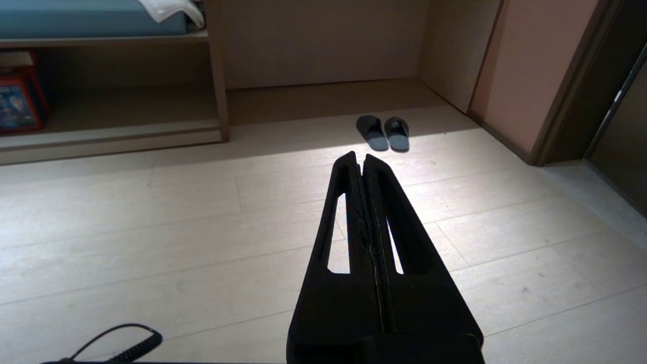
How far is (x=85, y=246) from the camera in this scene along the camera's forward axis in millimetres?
1001

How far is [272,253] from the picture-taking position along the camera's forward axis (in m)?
1.011

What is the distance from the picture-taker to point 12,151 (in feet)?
4.105

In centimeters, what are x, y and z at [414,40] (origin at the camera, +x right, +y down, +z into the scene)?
(52.6, -82.0, 201.6)

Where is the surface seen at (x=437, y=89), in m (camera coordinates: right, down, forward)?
(0.640, -0.519, 1.960)

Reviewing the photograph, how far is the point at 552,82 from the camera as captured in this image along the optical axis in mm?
1295

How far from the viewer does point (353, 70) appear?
2.008 m

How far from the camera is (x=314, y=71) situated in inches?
76.56

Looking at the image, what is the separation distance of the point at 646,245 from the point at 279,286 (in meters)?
1.157

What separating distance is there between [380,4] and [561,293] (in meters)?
1.576

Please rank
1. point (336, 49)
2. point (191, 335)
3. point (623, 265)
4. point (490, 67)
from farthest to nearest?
1. point (336, 49)
2. point (490, 67)
3. point (623, 265)
4. point (191, 335)

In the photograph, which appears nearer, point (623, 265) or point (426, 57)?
point (623, 265)

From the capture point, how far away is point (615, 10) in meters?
1.061

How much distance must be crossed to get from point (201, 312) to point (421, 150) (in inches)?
41.52

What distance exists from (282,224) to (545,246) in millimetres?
813

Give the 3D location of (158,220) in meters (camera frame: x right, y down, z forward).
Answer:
(-0.502, 0.118, 1.092)

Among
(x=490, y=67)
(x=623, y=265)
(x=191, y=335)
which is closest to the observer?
(x=191, y=335)

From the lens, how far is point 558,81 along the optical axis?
4.167 ft

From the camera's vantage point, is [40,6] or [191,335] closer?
[191,335]

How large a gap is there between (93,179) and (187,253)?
0.526 metres

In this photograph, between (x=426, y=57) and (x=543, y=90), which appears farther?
(x=426, y=57)

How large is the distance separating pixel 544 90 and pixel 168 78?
1651mm

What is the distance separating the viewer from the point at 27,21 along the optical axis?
1077mm
